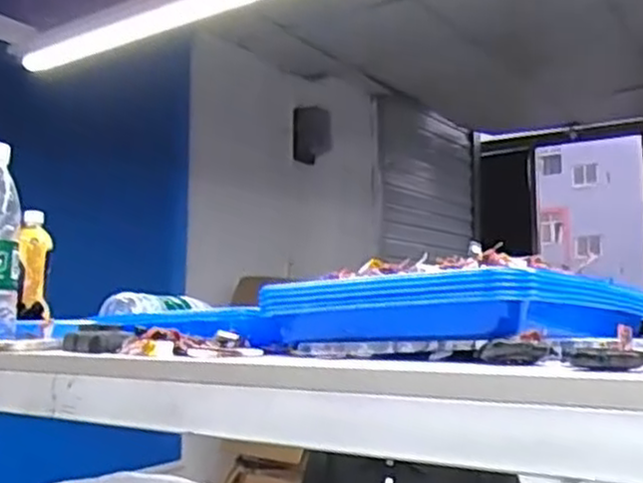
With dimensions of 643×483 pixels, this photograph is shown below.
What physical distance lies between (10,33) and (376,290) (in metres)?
1.239

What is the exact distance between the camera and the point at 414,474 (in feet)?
4.206

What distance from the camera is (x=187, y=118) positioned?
8.426ft

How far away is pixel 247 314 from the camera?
663 millimetres

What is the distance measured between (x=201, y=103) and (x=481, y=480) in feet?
5.780

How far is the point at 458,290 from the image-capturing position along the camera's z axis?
0.527 metres

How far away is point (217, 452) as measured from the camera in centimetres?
265.9

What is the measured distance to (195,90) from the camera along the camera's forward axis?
2.594 meters

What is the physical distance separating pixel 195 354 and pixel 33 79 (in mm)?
1395

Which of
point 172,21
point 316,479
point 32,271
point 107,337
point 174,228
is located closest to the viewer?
point 107,337

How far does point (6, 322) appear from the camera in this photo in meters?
0.785

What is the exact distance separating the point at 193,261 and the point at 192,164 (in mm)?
336

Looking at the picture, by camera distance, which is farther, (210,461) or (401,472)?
(210,461)

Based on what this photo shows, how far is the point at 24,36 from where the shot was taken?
1.538 metres

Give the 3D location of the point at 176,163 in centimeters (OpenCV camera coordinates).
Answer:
(-48.2, -26.1, 251.1)

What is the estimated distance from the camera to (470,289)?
1.712 ft

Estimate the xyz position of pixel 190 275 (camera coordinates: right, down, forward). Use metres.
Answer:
(-0.450, 0.119, 2.592)

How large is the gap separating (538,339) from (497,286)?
4.6cm

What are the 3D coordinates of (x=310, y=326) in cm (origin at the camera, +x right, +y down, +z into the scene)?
(-0.9, 7.2, 63.3)

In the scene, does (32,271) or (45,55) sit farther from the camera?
(45,55)

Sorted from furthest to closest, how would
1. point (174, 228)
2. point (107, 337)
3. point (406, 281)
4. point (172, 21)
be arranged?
point (174, 228) > point (172, 21) > point (107, 337) > point (406, 281)

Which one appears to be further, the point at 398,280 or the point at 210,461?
the point at 210,461

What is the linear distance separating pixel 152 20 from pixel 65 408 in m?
1.190
